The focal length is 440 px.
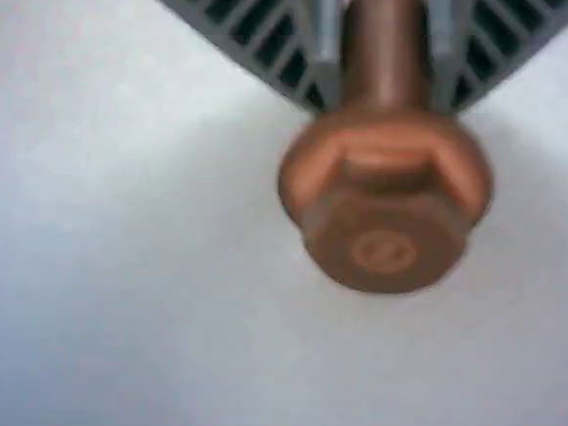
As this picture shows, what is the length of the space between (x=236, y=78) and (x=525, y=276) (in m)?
0.10

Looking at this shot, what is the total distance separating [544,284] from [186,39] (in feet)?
0.41

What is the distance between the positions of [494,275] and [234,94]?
0.09 m

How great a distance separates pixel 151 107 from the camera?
0.402 ft

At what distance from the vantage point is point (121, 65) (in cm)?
11.7

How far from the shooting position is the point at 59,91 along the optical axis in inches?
4.89

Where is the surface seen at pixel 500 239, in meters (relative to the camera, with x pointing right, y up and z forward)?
(0.062, -0.008, 0.128)

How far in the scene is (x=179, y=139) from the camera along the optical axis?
0.415 ft

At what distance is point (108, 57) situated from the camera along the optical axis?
11.7 centimetres

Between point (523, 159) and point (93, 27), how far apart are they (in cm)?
11.6

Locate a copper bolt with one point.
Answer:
(383, 207)

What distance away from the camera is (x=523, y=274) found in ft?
0.44

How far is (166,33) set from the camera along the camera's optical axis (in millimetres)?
111

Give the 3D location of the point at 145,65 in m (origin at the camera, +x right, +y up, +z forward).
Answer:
(-0.037, 0.039, 0.116)

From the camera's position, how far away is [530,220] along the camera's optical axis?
0.405 feet
